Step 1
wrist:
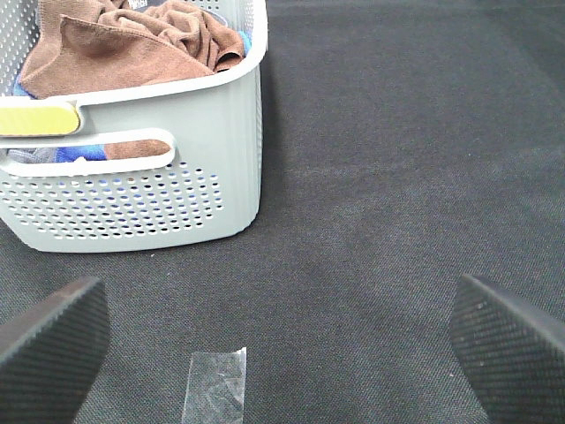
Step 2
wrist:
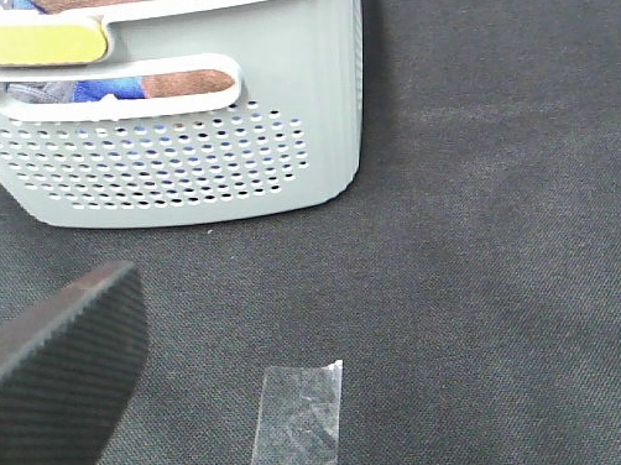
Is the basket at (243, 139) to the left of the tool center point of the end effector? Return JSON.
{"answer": true}
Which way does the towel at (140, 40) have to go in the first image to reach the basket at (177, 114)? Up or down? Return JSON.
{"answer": "down"}
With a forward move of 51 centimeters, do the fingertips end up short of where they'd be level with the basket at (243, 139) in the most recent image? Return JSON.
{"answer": false}
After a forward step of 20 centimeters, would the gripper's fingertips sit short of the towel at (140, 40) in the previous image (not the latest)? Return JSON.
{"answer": true}
